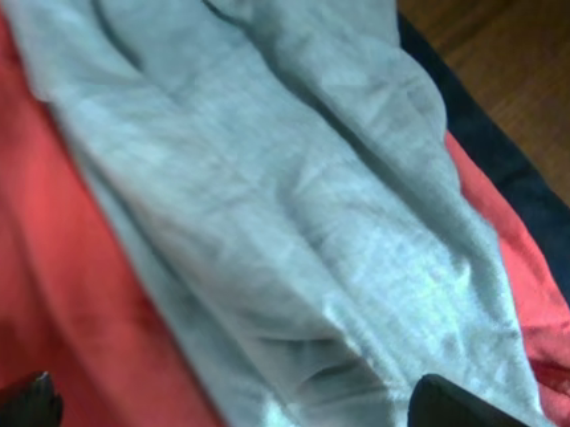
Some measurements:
(1) The gripper needs to line up with the grey-blue cloth located at [247, 110]; what side-to-side move does that take (centimetres)?
Solution: right 0.4
(2) Robot, how far up or down in your own frame do you need to shift to line up with the grey-blue cloth located at [247, 110] (centimetres)?
Solution: up 4.8
(3) Ignoring left-right and up-down, how far ahead of the fingers along the gripper's pointing direction is the grey-blue cloth located at [247, 110] (centimetres)? Just the number.
Solution: 9.0
